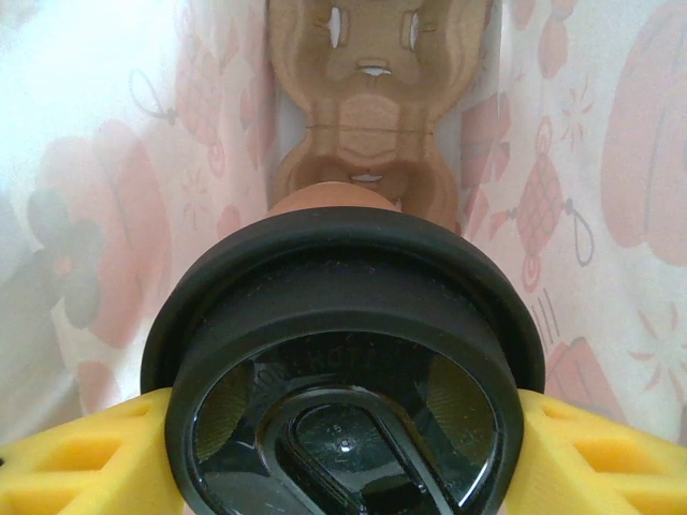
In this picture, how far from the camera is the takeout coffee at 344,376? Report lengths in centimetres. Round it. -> 7 centimetres.
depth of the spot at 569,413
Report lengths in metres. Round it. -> 0.08 metres.
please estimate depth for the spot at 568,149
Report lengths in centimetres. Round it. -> 14 centimetres.
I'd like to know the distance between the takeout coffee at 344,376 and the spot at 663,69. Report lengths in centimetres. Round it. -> 10 centimetres.
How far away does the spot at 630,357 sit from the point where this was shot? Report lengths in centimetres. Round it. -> 10 centimetres.
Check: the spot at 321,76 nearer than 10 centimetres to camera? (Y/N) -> N.
